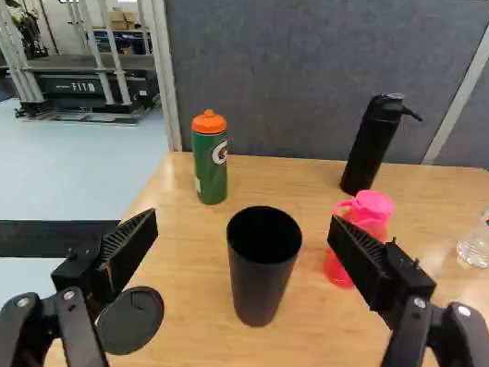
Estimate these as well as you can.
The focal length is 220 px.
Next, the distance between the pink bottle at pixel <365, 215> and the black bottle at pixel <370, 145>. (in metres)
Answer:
0.275 metres
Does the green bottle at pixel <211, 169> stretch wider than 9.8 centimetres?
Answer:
no
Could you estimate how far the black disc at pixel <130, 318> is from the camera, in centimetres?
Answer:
32.2 centimetres
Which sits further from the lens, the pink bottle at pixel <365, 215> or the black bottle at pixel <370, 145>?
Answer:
the black bottle
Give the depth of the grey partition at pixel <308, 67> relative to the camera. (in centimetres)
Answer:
61.1 centimetres
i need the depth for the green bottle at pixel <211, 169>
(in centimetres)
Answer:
47.7 centimetres
